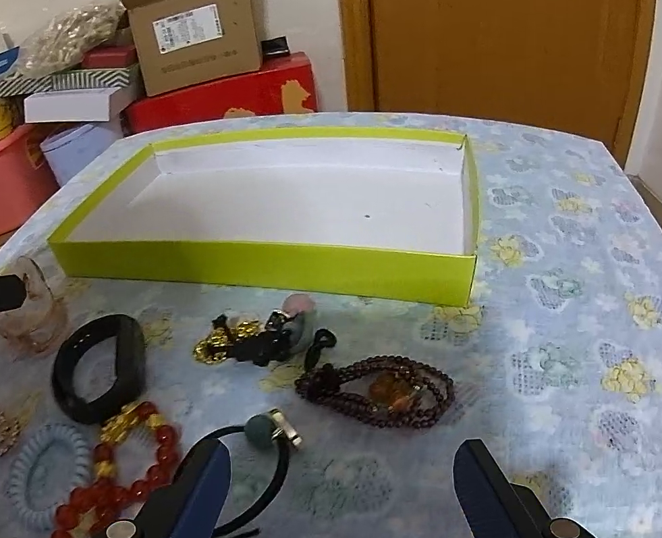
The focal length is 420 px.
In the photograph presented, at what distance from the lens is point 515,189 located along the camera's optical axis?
29.1 cm

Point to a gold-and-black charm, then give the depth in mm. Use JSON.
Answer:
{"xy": [247, 342], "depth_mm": 185}

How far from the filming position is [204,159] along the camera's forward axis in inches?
13.92

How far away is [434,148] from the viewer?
0.304m

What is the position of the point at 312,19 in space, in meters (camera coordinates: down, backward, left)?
(-0.596, -0.857, 0.046)

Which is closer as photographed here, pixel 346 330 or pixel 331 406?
pixel 331 406

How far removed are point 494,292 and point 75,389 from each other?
22.9cm

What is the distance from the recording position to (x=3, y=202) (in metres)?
0.700

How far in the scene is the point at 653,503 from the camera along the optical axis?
0.359 ft

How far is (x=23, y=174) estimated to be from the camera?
0.705 meters

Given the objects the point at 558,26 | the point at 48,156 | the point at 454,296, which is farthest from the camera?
the point at 558,26

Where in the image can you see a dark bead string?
[376,393]

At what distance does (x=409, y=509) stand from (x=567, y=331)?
0.122m

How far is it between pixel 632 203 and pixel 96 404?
39.0 cm

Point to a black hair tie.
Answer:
[261,477]

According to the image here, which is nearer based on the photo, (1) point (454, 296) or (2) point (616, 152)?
(1) point (454, 296)

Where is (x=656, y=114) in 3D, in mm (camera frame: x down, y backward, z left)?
(-570, -983, -1043)

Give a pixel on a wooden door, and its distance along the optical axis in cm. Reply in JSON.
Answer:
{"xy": [490, 5], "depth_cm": 81.3}

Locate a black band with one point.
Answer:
(99,372)

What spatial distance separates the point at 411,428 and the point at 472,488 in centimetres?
6.7

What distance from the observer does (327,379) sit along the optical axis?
6.51 inches

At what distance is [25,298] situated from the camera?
7.94 inches
